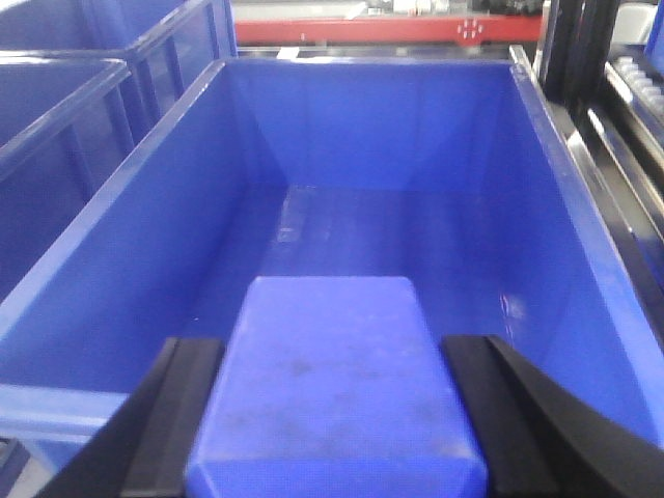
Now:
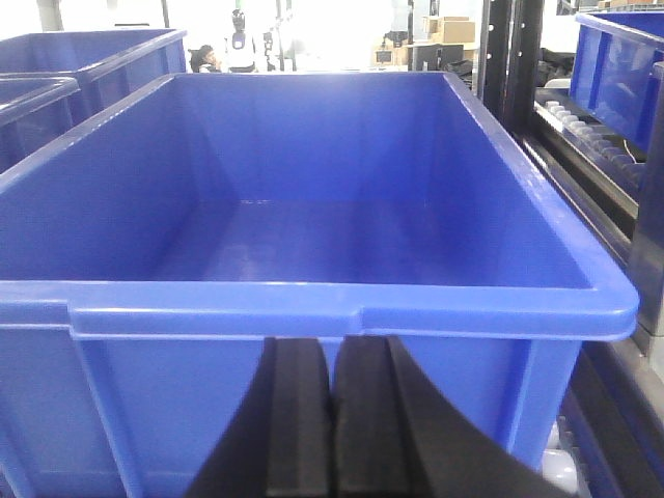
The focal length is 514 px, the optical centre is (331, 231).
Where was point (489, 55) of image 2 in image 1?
[560, 11]
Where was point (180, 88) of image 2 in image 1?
[230, 77]
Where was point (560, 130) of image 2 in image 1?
[630, 101]
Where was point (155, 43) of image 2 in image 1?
[202, 1]
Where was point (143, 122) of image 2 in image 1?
[197, 127]
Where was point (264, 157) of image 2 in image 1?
[314, 144]
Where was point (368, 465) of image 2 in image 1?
on the gripper
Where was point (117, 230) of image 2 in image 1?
[176, 246]
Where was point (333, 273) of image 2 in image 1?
hidden
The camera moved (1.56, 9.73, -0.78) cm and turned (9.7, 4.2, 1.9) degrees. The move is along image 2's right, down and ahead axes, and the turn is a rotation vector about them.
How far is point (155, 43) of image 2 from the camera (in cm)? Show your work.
Match in image 1: (202, 1)
Lens distortion: small
Corrected for the turn = (202, 1) rotated by (-9.7, -4.2, -1.9) degrees = (164, 100)
Disparity in y = 100 − 43 = 57 px
Pixels from centre = 100 − 231 = -131 px
Depth = (focal length × move down − pixels from centre × move ahead) ÷ disparity = (514 × 9.73 − (-131) × (-0.78)) ÷ 57 = (5001.22 − 102.18) ÷ 57 = 4899.04 ÷ 57 = 85.9 cm
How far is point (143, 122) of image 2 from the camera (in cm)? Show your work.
Match in image 1: (197, 127)
Lens distortion: small
Corrected for the turn = (197, 127) rotated by (-9.7, -4.2, -1.9) degrees = (157, 219)
Disparity in y = 219 − 122 = 97 px
Pixels from centre = 219 − 231 = -12 px
Depth = (focal length × move down − pixels from centre × move ahead) ÷ disparity = (514 × 9.73 − (-12) × (-0.78)) ÷ 97 = (5001.22 − 9.36) ÷ 97 = 4991.86 ÷ 97 = 51.5 cm
